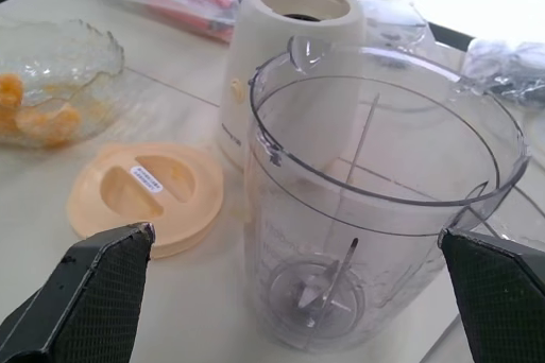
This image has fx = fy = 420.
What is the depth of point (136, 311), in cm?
9.1
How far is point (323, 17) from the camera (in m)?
0.37
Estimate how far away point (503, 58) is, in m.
0.56
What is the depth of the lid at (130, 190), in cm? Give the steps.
True size ≈ 12.1 cm
Edge pixels: (78, 175), (216, 215)
Apparent size = √((216 − 78)² + (215 − 175)²) = 144 px
Depth = focal length × true size / apparent size = 420 × 12.1 / 144 = 35.3 cm
